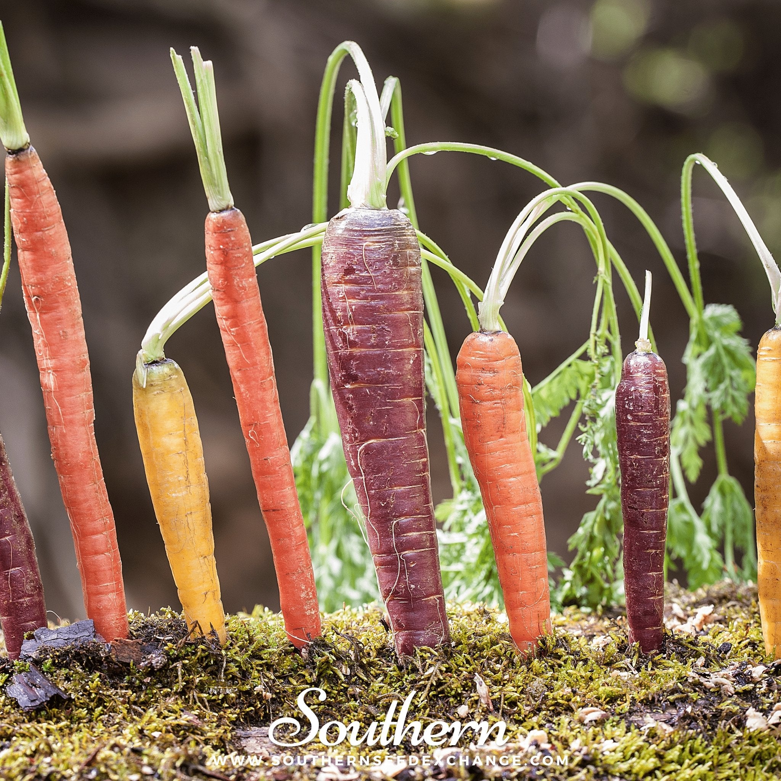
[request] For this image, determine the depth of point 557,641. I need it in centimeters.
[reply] Somewhere near 37.5 cm.
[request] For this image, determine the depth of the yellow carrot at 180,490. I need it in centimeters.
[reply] Somewhere near 36.1 cm.
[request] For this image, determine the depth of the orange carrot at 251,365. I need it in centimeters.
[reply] Somewhere near 35.4 cm.
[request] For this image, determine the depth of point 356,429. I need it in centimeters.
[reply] Somewhere near 35.2 cm.
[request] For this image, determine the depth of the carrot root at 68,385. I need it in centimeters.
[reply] Somewhere near 34.9 cm.
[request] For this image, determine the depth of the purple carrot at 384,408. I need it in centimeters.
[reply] Somewhere near 35.0 cm.
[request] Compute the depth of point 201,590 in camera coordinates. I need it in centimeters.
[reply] I'd estimate 36.6 cm.
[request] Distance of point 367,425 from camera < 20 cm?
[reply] no
